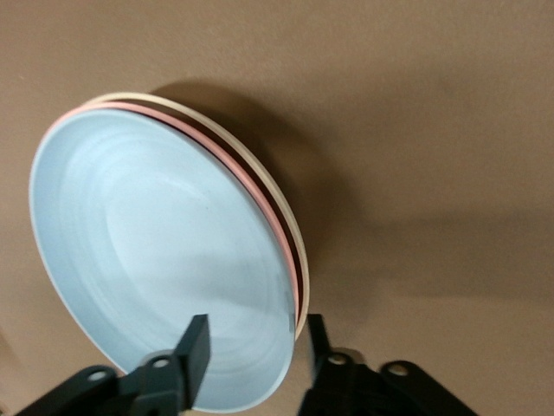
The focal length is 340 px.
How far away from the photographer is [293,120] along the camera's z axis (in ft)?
0.57

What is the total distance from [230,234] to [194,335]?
0.213 feet

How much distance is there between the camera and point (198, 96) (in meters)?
0.19

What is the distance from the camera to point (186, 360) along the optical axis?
122mm

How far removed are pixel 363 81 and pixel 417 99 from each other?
0.03 meters

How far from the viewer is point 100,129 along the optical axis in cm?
17.6

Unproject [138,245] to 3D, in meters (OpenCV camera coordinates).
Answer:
(-0.097, 0.025, 0.230)

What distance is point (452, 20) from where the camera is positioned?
0.13 meters

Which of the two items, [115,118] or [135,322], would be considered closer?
[115,118]

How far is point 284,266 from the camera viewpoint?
0.16m

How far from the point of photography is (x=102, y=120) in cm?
16.9

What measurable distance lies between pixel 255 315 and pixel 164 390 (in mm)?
112

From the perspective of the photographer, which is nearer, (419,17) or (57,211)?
(419,17)

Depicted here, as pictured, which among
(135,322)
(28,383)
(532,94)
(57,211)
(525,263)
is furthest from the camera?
(28,383)

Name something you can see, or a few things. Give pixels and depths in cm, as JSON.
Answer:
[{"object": "blue plate", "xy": [157, 261], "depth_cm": 22.8}, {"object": "pink plate", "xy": [195, 130], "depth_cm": 15.0}, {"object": "beige plate", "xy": [235, 146], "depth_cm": 16.1}]

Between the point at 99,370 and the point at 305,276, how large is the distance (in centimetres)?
9.9

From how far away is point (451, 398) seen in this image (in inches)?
3.68

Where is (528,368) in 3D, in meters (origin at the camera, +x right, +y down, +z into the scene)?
(0.130, 0.083, 0.173)
